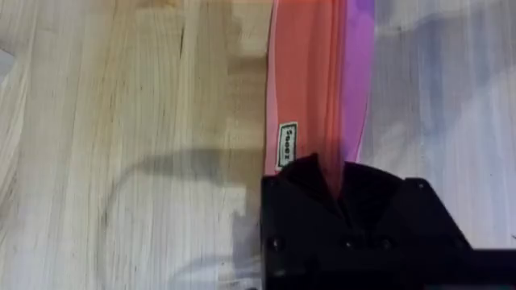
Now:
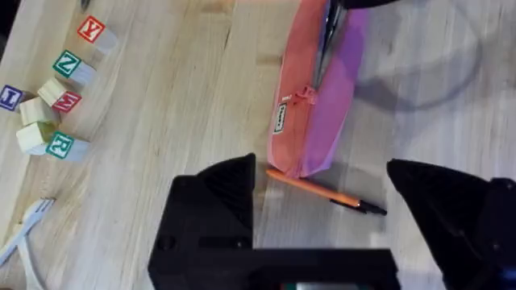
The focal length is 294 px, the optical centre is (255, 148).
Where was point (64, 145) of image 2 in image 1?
out of view
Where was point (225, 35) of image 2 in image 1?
[178, 37]
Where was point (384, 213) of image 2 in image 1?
hidden
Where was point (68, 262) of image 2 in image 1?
out of view
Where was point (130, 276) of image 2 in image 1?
out of view
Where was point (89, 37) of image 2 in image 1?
out of view
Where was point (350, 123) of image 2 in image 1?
[366, 136]
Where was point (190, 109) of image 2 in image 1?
[145, 149]
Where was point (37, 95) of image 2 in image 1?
out of view
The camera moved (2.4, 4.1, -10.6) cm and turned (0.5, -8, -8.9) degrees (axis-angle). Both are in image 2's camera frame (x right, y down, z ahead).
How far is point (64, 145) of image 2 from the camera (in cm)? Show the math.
In image 1: out of view, so can't triangulate
Estimated depth ≈ 35.9 cm
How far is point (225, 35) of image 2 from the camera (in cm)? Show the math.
In image 1: (178, 37)
Lens distortion: small
With the camera's turn undone = (178, 37) rotated by (-0.5, 8, 8.9) degrees = (238, 35)
Parallax in x = 238 − 225 = 13 px
Pixels from centre = 238 − 255 = -17 px
Depth = (focal length × move right − pixels from centre × move ahead) / parallax = (294 × 2.4 − (-17) × (-10.6)) / 13 = (705.6 − 180.2) / 13 = 525.4 / 13 = 40.4 cm
